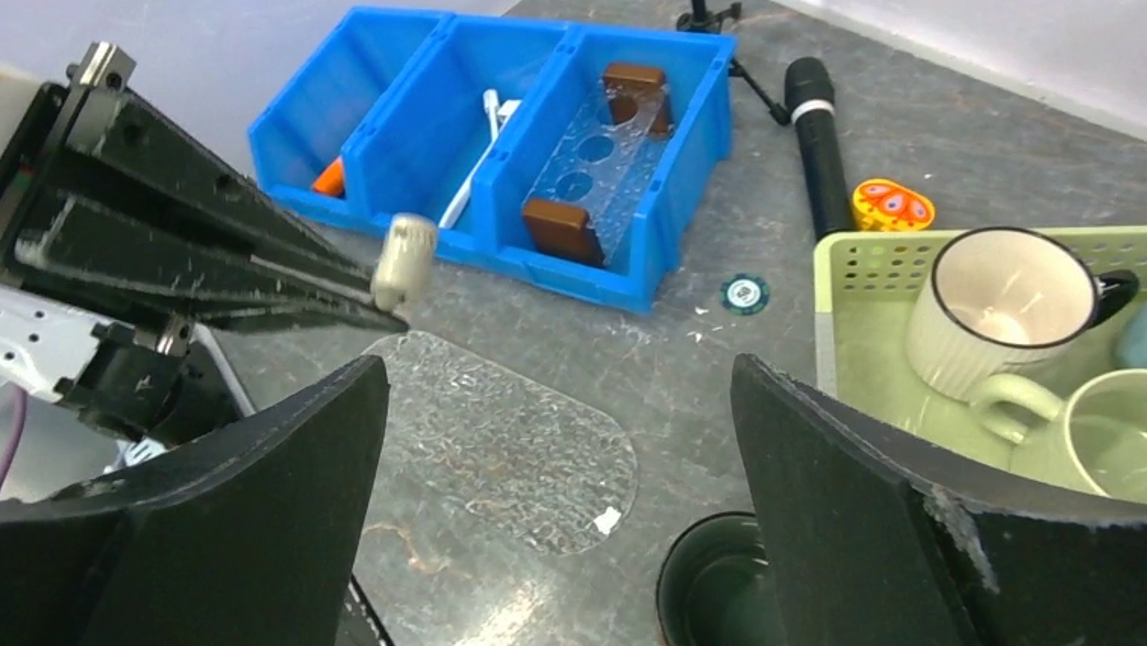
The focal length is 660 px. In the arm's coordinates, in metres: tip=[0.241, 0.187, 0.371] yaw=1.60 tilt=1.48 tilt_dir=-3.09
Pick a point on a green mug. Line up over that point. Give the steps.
Green mug: pixel (1114, 442)
Going straight down, the gripper lands at: (686, 588)
Offset right in the image ≈ 0.274 m
Offset up in the image ≈ 0.083 m
Image right, in the arm's axes = (cos(yaw), sin(yaw)) = (cos(1.60), sin(1.60)) = (-0.029, 1.000)
Image up, in the arm's axes = (-sin(yaw), cos(yaw)) = (-1.000, -0.029)
Move = offset right * image right + offset up * image up = 0.274 * (-0.029, 1.000) + 0.083 * (-1.000, -0.029) = (-0.091, 0.272) m
Target = tip + move = (0.241, 0.187) + (-0.091, 0.272) = (0.150, 0.459) m
Distance to move = sqrt((-0.091)^2 + 0.272^2) = 0.287 m
Already lined up (within 0.02 m)? 0.287 >= 0.02, so no
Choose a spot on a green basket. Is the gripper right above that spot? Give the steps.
Green basket: pixel (868, 263)
Going straight down, the gripper lands at: (686, 588)
Offset right in the image ≈ 0.152 m
Offset up in the image ≈ 0.215 m
Image right, in the arm's axes = (cos(yaw), sin(yaw)) = (cos(1.60), sin(1.60)) = (-0.029, 1.000)
Image up, in the arm's axes = (-sin(yaw), cos(yaw)) = (-1.000, -0.029)
Move = offset right * image right + offset up * image up = 0.152 * (-0.029, 1.000) + 0.215 * (-1.000, -0.029) = (-0.219, 0.146) m
Target = tip + move = (0.241, 0.187) + (-0.219, 0.146) = (0.022, 0.333) m
Distance to move = sqrt((-0.219)^2 + 0.146^2) = 0.263 m
Lined up (within 0.02 m)? 0.263 >= 0.02, so no
